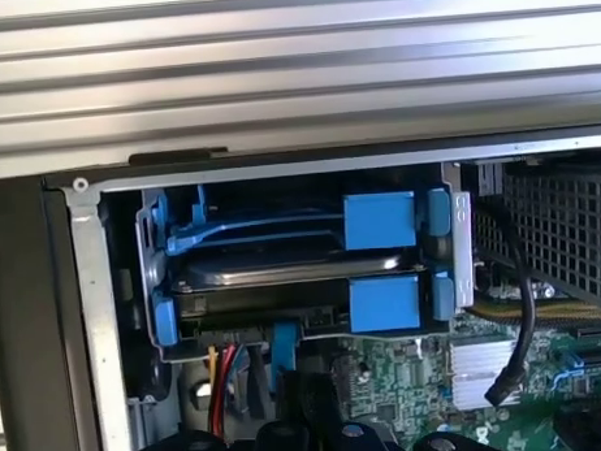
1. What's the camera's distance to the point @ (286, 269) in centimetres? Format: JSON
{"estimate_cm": 20.1}
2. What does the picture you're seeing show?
It shows the inside of an open desktop computer case, with a drive cage holding blue plastic brackets above a green circuit board, and a ribbed metallic surface along the top.
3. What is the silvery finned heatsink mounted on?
The green circuit board
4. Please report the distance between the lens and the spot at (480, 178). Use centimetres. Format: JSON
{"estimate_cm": 20.9}
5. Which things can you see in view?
Drive cage, blue brackets, circuit board, heatsink, cables, ribbed metallic surface
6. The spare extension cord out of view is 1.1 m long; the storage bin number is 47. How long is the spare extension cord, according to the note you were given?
1.1 m
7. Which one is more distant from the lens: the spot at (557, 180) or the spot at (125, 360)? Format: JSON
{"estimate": "spot at (557, 180)"}
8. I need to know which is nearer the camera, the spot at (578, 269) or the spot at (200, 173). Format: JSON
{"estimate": "spot at (200, 173)"}
